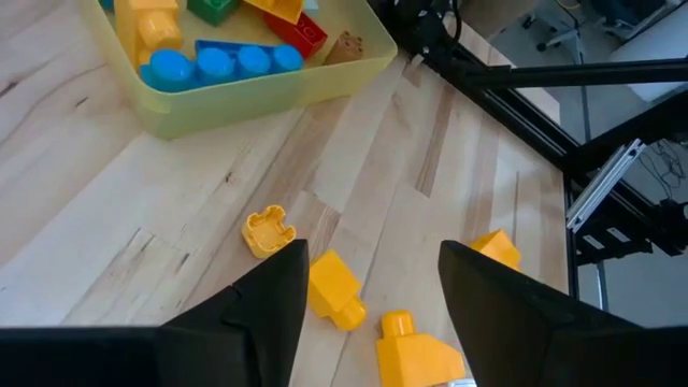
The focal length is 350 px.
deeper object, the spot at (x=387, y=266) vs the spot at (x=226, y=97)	the spot at (x=387, y=266)
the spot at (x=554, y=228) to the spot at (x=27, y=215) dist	0.56 metres
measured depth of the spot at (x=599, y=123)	2.94 metres
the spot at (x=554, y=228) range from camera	0.49 metres
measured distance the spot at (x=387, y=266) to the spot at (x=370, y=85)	0.22 metres
